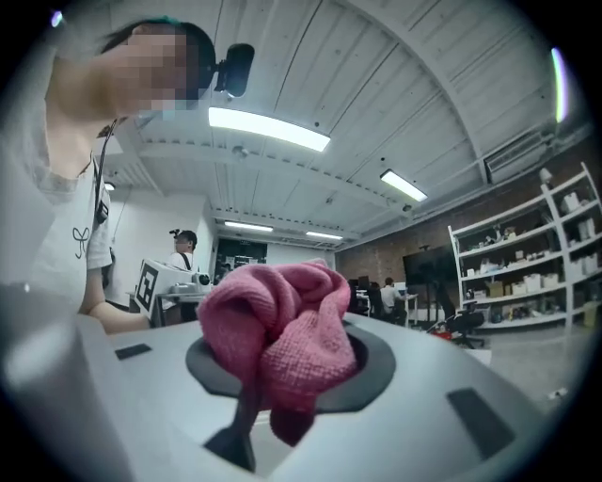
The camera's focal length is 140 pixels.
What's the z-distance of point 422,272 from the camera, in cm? 266.6 centimetres
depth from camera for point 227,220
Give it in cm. 354.4 centimetres
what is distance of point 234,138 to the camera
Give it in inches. 66.3 inches
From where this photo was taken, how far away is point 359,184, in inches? 102.2 inches
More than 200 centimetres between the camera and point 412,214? yes
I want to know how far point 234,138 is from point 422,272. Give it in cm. 452.2 centimetres
